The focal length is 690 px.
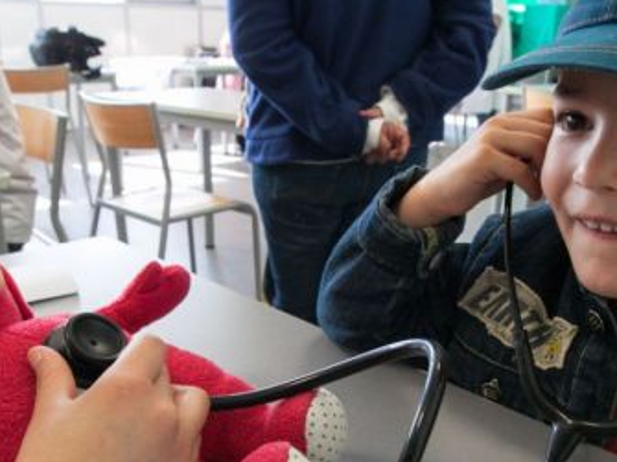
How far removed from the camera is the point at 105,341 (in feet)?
1.56

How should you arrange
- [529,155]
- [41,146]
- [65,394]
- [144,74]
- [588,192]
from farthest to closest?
[144,74] > [41,146] > [529,155] > [588,192] > [65,394]

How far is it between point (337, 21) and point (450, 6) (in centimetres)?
28

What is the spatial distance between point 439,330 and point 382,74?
755 millimetres

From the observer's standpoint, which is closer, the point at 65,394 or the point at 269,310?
the point at 65,394

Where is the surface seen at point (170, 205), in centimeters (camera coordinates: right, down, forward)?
(-49, -8, 250)

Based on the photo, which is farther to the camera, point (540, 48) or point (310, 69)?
point (310, 69)

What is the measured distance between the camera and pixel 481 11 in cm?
150

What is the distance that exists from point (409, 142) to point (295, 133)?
24 cm

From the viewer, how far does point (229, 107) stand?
2.67 metres

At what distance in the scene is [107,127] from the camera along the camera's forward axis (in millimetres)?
2575

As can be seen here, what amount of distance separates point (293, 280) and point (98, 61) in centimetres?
505

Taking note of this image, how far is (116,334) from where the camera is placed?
1.60 feet

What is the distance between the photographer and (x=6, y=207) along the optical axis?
1759 millimetres

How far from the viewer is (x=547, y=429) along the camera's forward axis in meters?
0.60

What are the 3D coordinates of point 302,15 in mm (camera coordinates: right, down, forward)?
(-8, -395, 1377)

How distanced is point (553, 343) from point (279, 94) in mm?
785

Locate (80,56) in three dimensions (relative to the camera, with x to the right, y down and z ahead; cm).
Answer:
(-162, -121, 522)

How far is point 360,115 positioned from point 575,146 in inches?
31.5

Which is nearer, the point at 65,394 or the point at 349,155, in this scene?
the point at 65,394

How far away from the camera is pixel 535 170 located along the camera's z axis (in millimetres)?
679

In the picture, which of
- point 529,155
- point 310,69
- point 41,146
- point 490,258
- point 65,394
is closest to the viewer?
point 65,394

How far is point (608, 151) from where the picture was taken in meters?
0.55
